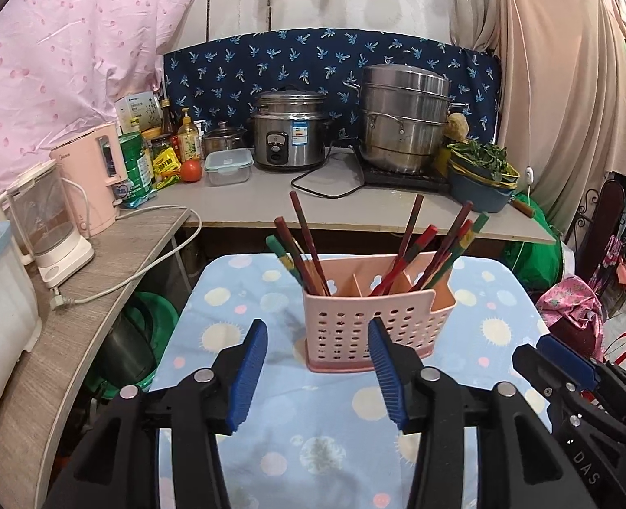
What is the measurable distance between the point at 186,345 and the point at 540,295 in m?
1.11

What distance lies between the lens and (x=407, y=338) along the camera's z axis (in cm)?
30.0

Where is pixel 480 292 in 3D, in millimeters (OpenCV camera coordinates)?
(327, 75, 441)

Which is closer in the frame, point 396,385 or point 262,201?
point 396,385

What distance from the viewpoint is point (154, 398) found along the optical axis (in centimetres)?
6.7

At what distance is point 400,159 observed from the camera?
2.294ft

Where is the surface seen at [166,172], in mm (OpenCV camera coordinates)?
(-487, -271, 758)

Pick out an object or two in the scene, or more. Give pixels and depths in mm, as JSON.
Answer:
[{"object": "holder", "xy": [346, 324], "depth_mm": 273}]

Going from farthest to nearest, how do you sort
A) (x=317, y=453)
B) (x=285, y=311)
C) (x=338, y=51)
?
(x=338, y=51) > (x=285, y=311) > (x=317, y=453)

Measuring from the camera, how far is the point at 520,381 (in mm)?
275

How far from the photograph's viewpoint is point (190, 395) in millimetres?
65

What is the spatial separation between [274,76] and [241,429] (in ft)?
3.56

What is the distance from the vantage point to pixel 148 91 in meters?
0.81

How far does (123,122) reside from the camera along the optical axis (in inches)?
28.04

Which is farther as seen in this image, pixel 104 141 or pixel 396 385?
pixel 104 141

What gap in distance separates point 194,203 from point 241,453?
0.60m

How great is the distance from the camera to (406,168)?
0.72m

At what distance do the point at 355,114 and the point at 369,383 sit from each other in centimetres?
99.4
